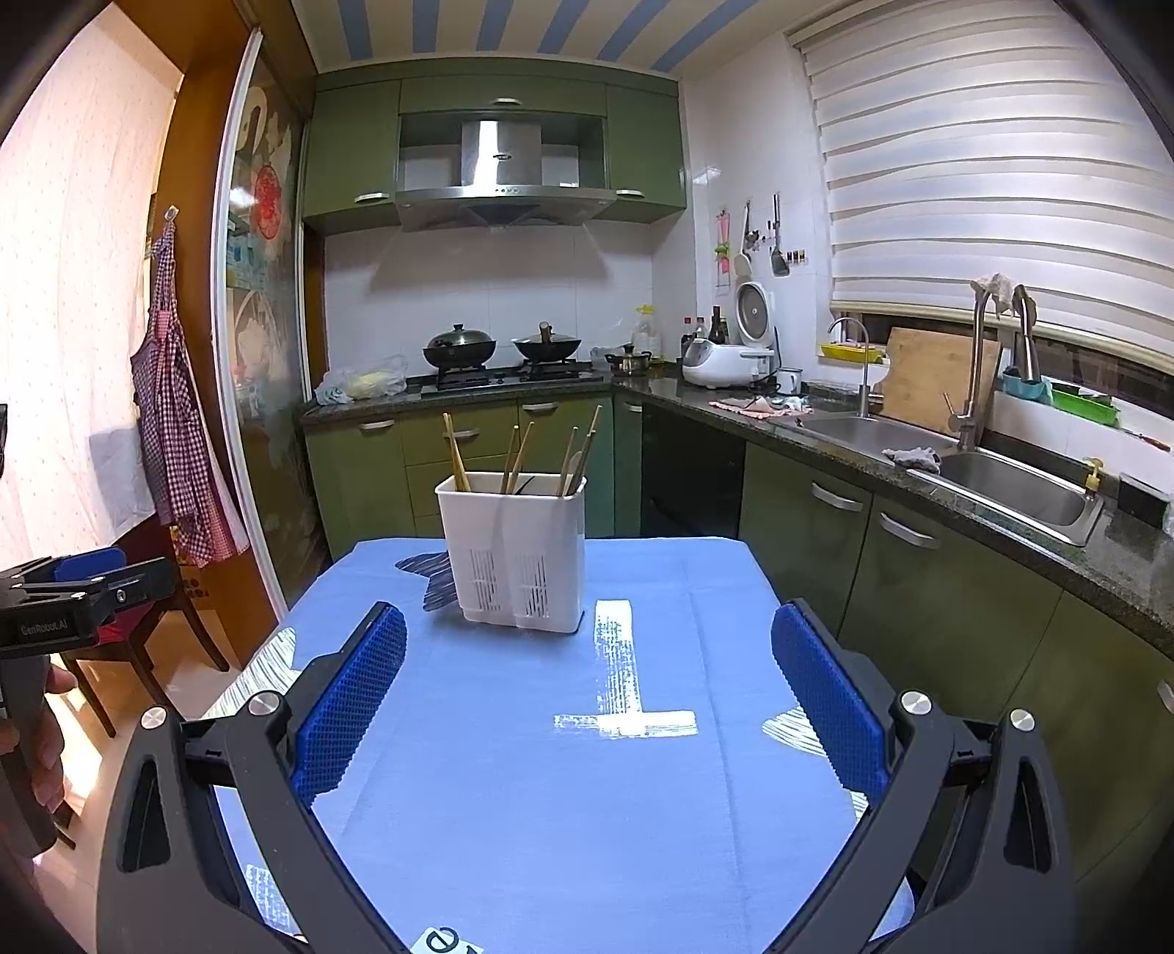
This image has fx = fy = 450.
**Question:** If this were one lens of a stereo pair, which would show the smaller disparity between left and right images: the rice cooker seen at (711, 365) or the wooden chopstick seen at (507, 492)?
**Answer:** The rice cooker.

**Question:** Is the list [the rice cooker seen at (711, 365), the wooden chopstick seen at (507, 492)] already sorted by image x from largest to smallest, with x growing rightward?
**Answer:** Yes.

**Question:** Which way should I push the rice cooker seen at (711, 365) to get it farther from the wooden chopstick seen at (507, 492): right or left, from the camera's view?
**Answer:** Right.

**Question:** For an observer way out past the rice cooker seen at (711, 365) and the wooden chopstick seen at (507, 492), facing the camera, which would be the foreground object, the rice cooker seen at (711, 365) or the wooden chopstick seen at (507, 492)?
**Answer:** The rice cooker.

